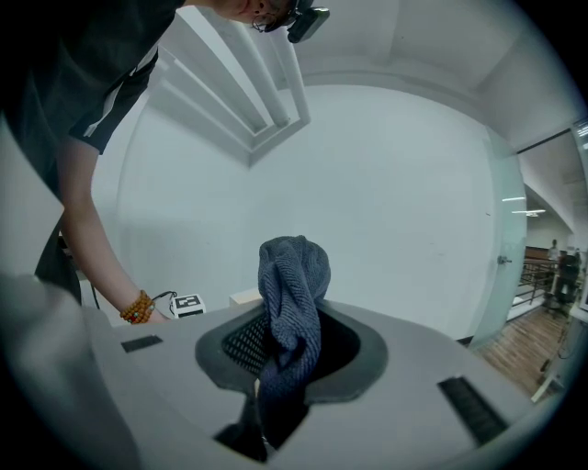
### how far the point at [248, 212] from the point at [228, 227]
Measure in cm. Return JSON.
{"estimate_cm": 21.2}

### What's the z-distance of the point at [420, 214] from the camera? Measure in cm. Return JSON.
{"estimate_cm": 75.0}

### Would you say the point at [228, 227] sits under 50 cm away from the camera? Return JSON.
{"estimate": false}

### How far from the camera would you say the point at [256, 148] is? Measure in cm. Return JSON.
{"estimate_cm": 114.6}

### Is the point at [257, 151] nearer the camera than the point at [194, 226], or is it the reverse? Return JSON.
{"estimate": "point at [194, 226]"}

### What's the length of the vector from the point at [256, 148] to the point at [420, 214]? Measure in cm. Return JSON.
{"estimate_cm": 142.1}

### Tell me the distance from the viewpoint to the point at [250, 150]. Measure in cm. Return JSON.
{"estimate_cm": 115.4}

